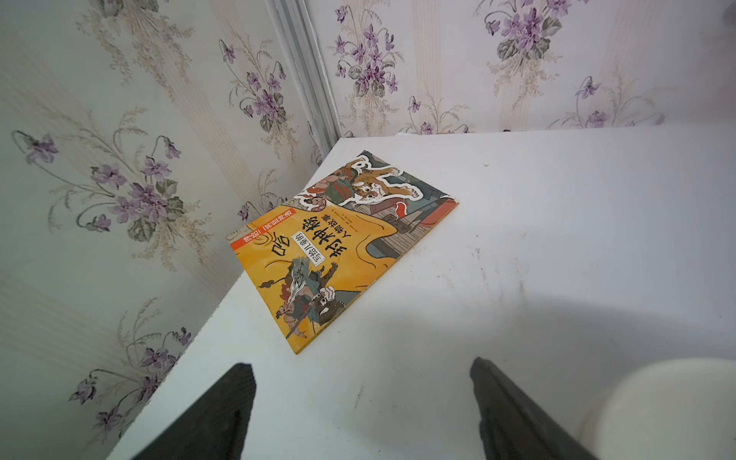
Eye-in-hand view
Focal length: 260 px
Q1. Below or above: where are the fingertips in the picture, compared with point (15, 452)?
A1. above

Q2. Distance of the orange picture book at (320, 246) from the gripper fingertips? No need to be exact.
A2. 8 inches

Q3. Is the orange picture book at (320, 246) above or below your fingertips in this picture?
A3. above

